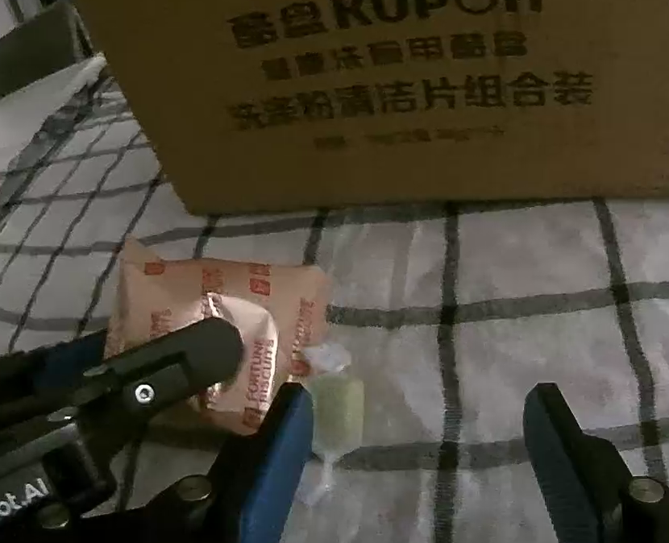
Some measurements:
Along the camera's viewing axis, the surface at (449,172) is 7.2 inches out.
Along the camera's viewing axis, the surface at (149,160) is 12.5 inches out.
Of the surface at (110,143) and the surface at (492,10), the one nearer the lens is the surface at (492,10).
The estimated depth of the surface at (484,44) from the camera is 5.4 inches.
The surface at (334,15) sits 5.7 inches from the camera.
